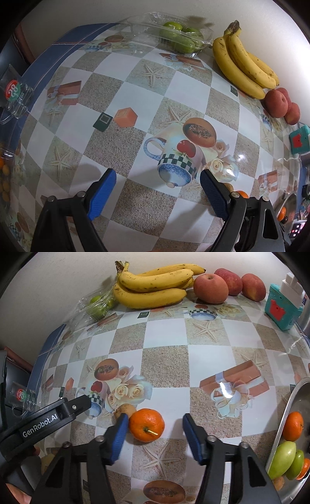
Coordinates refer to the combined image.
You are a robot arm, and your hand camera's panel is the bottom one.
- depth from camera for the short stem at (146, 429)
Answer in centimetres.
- Approximately 10.9 cm.
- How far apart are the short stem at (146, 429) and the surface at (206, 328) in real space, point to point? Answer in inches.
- Approximately 6.7 in.
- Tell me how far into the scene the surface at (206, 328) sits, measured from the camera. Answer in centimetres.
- Approximately 16.1 cm.
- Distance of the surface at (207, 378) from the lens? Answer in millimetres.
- Approximately 137 mm.
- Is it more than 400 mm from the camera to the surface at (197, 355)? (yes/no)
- No.
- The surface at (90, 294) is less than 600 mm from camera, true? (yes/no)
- Yes.
